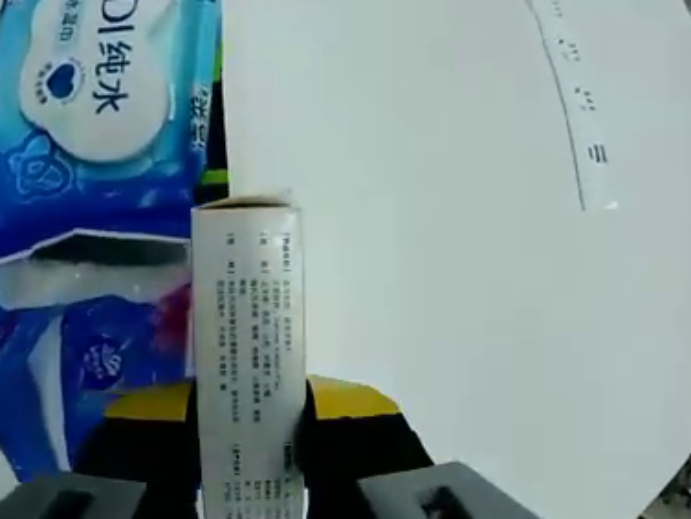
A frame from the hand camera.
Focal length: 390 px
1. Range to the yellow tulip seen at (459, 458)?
Yellow tulip not found
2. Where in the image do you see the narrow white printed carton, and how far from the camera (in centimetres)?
(250, 393), 9 cm
